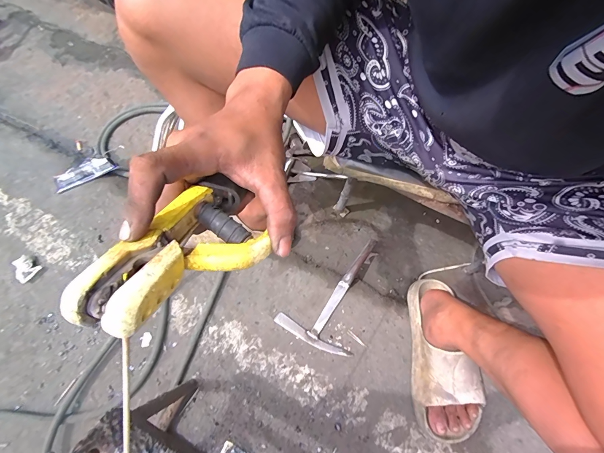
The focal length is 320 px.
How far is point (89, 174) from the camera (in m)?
0.81
